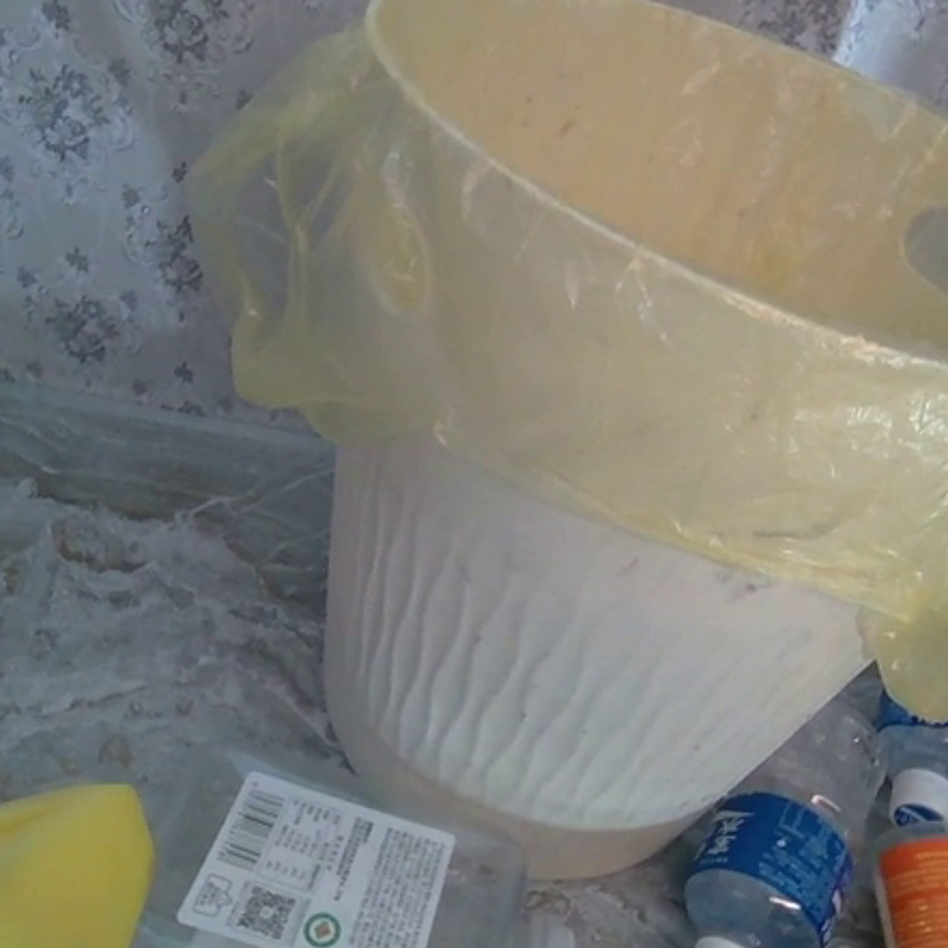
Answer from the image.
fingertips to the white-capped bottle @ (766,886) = 29 cm
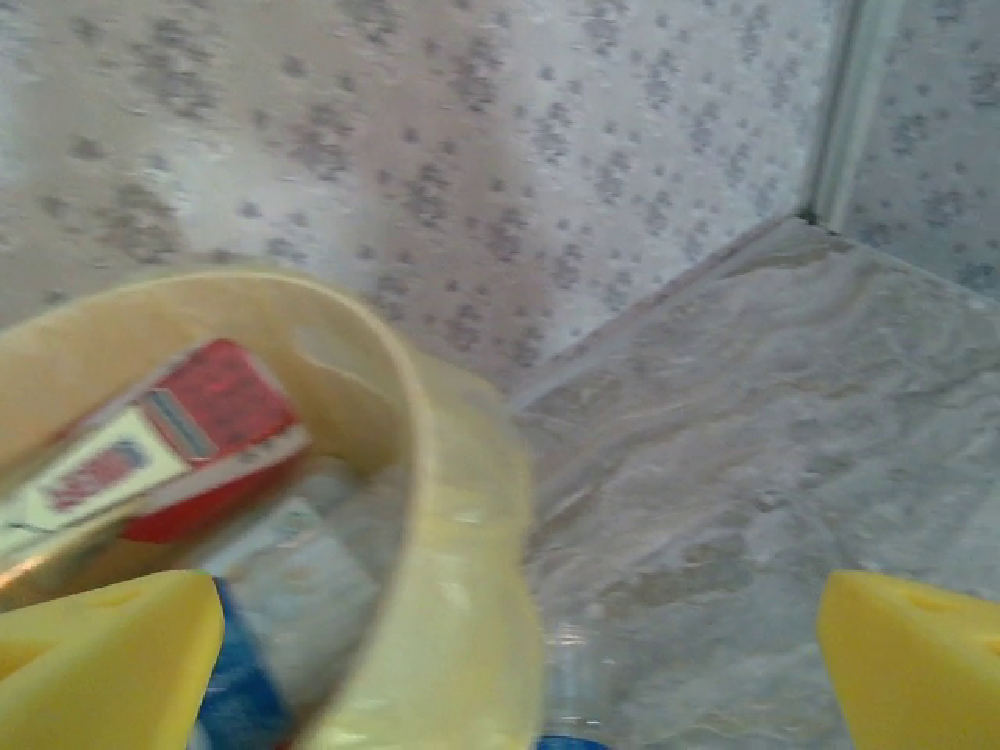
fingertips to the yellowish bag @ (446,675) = 11 cm
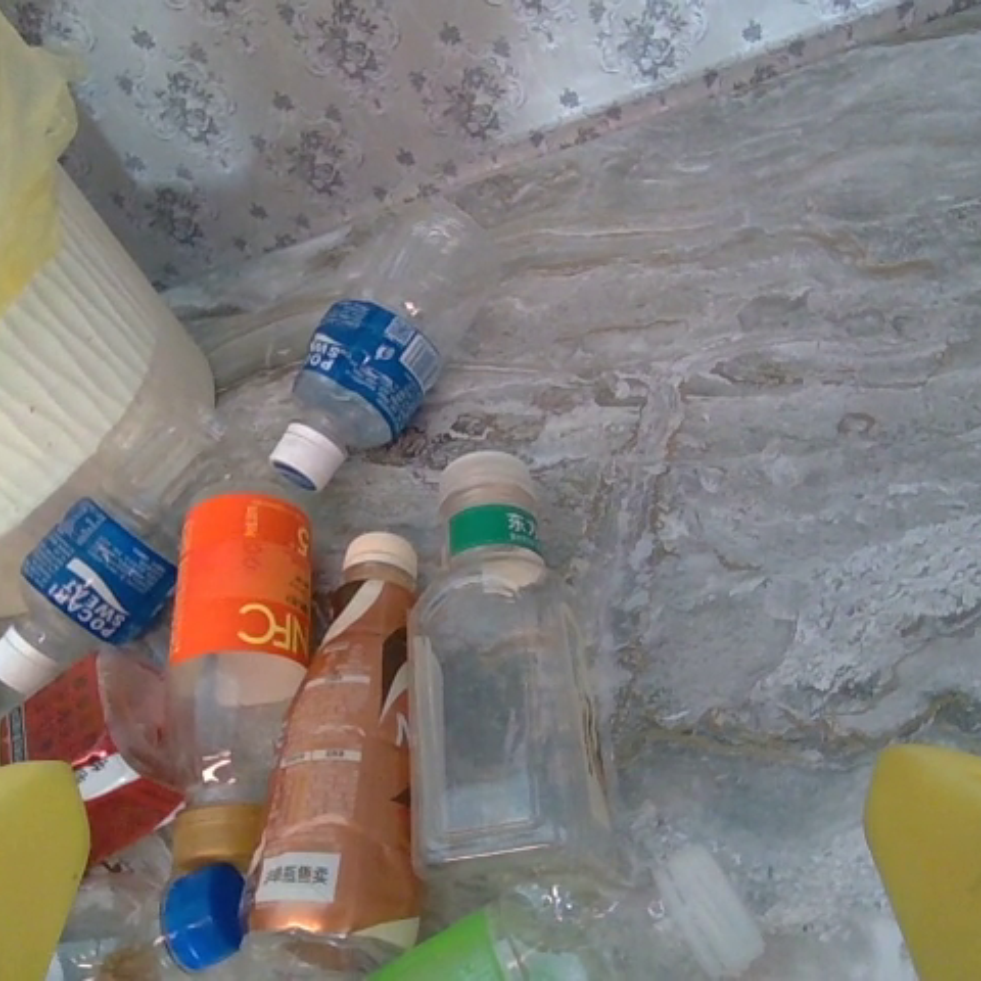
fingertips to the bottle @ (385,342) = 31 cm
